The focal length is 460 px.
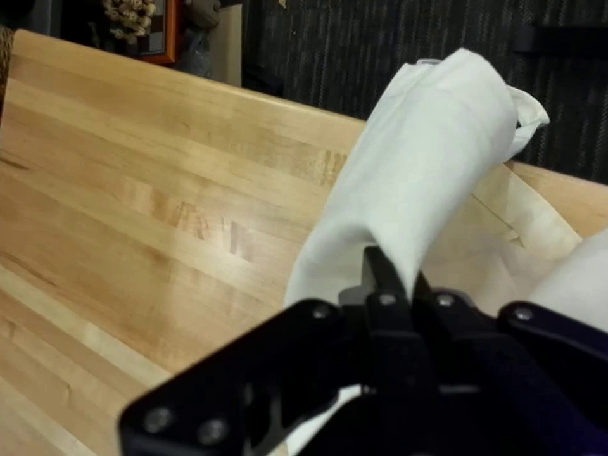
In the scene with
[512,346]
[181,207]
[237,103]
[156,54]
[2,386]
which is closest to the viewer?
[512,346]

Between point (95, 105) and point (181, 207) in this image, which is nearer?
point (181, 207)

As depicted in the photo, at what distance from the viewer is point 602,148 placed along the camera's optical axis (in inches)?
43.19

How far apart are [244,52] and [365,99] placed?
463 mm

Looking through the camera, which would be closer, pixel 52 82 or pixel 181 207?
pixel 181 207

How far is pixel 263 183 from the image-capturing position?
37.1 cm

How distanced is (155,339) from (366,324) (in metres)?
0.364

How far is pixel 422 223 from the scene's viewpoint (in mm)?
160

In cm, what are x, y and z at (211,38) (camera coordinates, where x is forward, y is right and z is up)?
(134.3, -26.8, 54.6)

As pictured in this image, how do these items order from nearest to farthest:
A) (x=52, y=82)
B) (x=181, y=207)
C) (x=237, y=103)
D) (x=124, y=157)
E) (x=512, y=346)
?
(x=512, y=346) → (x=237, y=103) → (x=181, y=207) → (x=124, y=157) → (x=52, y=82)

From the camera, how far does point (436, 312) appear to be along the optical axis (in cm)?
12.1

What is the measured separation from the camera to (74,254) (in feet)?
1.579

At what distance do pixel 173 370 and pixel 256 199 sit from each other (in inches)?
7.21

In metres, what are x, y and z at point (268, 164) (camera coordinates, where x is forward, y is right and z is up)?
(0.368, -0.028, 0.051)

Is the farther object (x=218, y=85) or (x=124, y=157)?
(x=124, y=157)

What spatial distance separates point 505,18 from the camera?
3.857 ft

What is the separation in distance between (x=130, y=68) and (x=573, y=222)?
382 millimetres

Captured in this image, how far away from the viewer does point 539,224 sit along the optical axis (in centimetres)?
28.2

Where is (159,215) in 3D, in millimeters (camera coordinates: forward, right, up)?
(424, -132, 12)

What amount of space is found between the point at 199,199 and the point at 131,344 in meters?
0.166

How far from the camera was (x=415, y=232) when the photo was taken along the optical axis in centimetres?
15.8

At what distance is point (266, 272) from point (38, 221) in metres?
0.291

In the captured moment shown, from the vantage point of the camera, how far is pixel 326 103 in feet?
4.839
